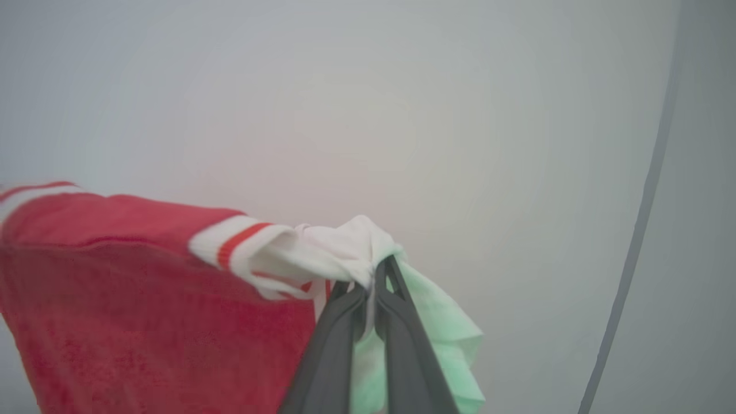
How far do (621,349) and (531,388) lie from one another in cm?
11.0

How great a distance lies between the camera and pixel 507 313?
0.283 m

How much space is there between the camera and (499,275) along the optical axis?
11.14 inches

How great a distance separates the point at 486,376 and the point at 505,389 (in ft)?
0.084

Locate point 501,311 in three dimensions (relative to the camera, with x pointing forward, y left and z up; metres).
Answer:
(0.284, -0.136, -0.105)

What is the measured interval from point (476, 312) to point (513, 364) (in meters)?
0.071

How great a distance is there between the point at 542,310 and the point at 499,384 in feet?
0.307

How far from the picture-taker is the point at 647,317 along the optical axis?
0.943 ft

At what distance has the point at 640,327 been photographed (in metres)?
0.290

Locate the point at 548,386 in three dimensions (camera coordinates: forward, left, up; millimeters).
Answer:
(293, -194, -190)

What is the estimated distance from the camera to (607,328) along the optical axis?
286mm

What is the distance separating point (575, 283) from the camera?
0.904 ft

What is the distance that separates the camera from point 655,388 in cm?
29.9

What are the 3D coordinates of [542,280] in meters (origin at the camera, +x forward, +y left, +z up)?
(0.279, -0.176, -0.073)

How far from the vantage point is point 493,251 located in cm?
28.8

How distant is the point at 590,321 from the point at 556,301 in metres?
0.046

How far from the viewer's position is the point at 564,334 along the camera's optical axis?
0.927 feet
